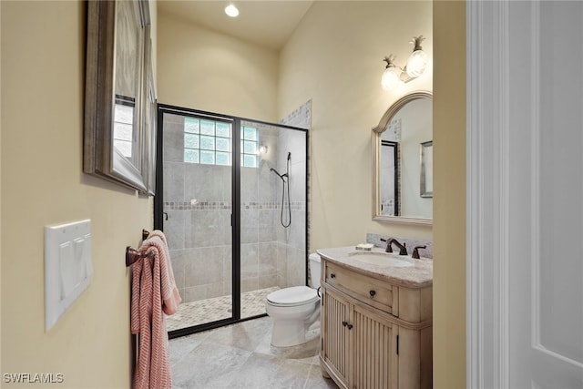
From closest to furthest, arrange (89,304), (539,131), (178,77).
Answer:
(89,304), (539,131), (178,77)

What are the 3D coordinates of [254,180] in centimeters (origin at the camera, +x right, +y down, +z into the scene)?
(-42, -16, 294)

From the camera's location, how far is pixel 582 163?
0.60 m

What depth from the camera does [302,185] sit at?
9.67 ft

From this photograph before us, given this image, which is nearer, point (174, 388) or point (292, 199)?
point (174, 388)

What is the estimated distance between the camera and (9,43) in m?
0.25

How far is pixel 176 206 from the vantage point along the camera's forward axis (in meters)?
2.67

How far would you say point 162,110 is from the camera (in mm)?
2350

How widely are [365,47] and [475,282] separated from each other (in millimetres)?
1979

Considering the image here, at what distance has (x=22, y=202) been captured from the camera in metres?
0.27

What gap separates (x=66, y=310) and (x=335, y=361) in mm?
1619

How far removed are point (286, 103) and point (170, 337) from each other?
283 centimetres

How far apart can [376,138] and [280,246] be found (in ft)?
5.77

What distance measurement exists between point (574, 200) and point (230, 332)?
248 cm

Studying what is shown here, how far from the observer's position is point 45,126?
0.32m

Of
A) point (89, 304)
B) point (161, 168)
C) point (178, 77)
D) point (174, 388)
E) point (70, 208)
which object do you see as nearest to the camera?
point (70, 208)

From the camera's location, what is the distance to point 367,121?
6.76ft

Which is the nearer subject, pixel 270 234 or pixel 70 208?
pixel 70 208

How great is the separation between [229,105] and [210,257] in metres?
1.84

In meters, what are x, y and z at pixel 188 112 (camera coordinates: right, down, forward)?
(-0.97, -0.77, 2.44)

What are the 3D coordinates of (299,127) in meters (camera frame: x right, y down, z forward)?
(0.09, -0.75, 2.93)

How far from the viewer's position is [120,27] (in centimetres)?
57

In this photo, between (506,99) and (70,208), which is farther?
(506,99)
